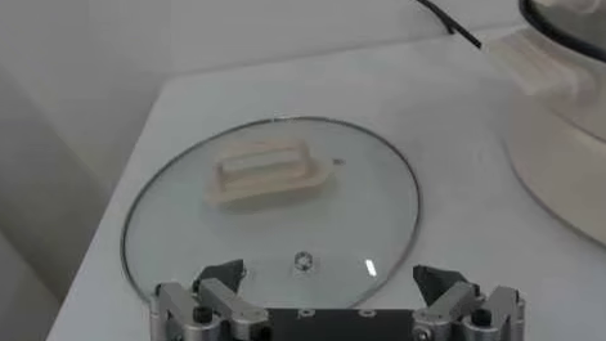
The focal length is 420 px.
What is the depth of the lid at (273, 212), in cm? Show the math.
Real size ≈ 27.9 cm
Edges: (129, 212), (420, 212)
Size in pixels = 420 - 129 = 291 px
Depth = focal length * real size / size in pixels = 420 * 27.9 / 291 = 40.3 cm
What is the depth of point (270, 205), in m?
0.40
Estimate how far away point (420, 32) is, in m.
0.65
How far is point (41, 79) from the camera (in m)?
0.64
